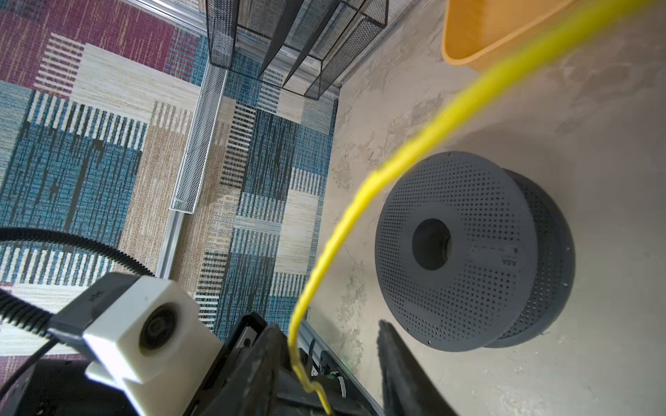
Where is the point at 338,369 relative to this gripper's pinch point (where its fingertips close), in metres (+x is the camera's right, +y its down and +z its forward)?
(0.020, 0.270, 0.393)

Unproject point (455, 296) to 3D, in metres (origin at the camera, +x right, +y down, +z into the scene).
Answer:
(0.123, 0.082, 0.227)

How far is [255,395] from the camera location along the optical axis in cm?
6.9

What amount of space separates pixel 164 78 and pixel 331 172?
51.7cm

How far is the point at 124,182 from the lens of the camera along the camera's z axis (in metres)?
0.592

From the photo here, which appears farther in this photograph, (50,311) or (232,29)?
(50,311)

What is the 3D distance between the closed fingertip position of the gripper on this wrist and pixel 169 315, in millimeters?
83

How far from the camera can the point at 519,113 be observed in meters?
0.269

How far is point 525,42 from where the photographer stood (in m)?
0.234

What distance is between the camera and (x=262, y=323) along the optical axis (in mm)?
181

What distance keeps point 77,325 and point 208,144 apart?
60.3 cm

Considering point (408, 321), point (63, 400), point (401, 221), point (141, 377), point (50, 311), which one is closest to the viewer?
point (141, 377)

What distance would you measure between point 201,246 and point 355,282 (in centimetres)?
44.8

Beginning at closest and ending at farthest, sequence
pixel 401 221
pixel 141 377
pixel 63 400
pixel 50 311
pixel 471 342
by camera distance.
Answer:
pixel 141 377 < pixel 63 400 < pixel 471 342 < pixel 401 221 < pixel 50 311

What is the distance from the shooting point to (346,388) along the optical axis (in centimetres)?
45.3

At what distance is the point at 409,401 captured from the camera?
0.066 meters

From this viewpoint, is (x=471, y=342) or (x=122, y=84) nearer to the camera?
(x=471, y=342)

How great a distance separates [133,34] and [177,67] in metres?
0.113

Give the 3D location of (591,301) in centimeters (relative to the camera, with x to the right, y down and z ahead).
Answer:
(21.6, 7.4, 19.3)

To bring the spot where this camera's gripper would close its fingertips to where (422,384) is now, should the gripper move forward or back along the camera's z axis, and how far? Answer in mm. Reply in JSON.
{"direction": "back", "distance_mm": 30}

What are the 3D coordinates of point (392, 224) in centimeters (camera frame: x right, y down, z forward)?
(8.8, 2.5, 32.8)

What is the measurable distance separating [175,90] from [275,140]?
11.54 inches

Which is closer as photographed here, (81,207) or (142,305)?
(142,305)

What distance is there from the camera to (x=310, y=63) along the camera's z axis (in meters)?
0.744

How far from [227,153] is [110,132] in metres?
0.268

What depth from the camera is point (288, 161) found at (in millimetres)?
778

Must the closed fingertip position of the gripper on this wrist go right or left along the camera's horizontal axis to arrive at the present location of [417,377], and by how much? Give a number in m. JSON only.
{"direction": "right", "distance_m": 0.026}
